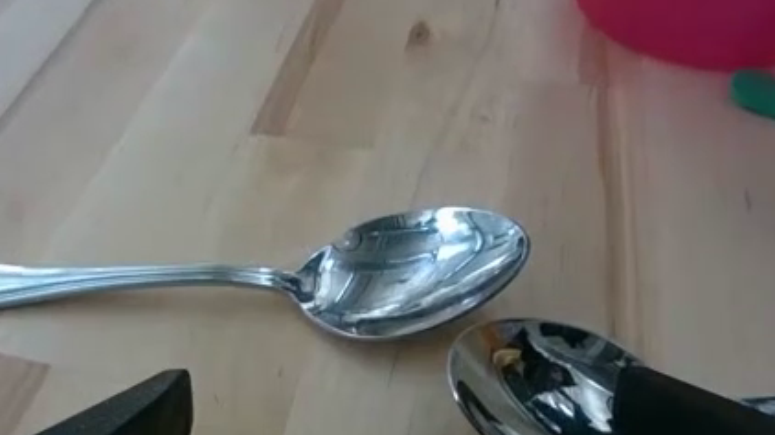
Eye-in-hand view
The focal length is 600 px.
Toward the shiny metal spoon near (421, 263), the polished steel spoon near (535, 368) must move in the image in this vertical direction: up.
From the polished steel spoon near (535, 368), the jaws are off to the left as seen in the photo.
